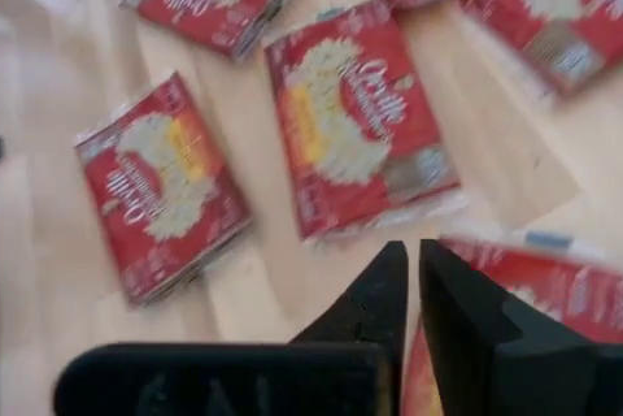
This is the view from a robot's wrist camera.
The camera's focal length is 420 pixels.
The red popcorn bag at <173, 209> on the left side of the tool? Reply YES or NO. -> YES
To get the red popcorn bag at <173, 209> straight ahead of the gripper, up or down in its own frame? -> Down
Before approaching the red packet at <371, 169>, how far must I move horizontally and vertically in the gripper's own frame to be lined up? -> Left by 0.009 m / down by 0.028 m
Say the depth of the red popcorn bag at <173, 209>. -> Around 0.294 m
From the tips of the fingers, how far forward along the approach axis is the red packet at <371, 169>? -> Around 0.152 m
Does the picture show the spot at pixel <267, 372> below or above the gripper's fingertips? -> Below
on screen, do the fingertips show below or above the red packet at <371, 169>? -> Below
